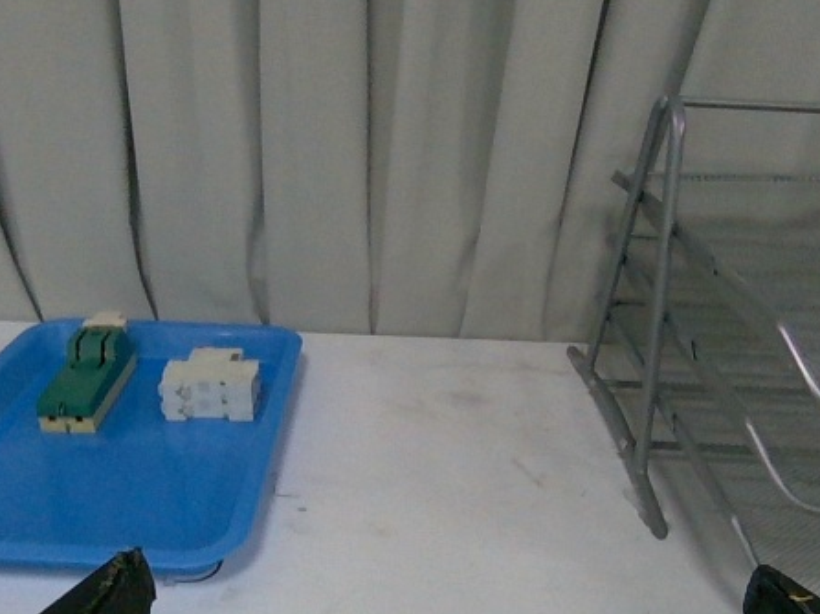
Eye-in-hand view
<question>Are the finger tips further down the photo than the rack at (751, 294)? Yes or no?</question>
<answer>Yes.</answer>
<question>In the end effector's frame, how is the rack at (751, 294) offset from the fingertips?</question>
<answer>Right by 194 mm, down by 73 mm, forward by 286 mm.</answer>
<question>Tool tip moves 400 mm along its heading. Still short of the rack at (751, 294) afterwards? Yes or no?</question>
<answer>No.</answer>
